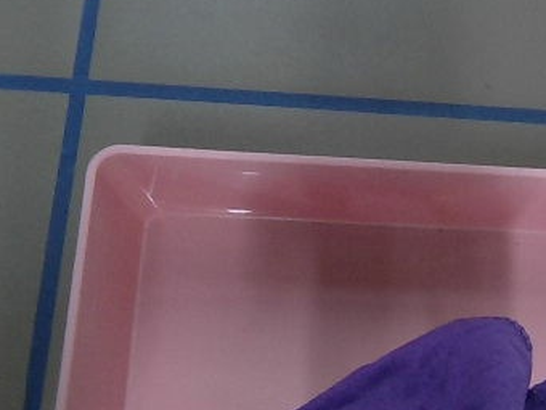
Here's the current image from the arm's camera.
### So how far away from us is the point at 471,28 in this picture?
The point at 471,28 sits about 487 millimetres away.

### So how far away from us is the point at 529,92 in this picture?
The point at 529,92 sits about 476 millimetres away.

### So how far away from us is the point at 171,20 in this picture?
The point at 171,20 sits about 489 millimetres away.

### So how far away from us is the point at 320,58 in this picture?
The point at 320,58 sits about 482 millimetres away.

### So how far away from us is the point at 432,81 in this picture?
The point at 432,81 sits about 479 millimetres away.

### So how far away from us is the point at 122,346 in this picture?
The point at 122,346 sits about 422 millimetres away.

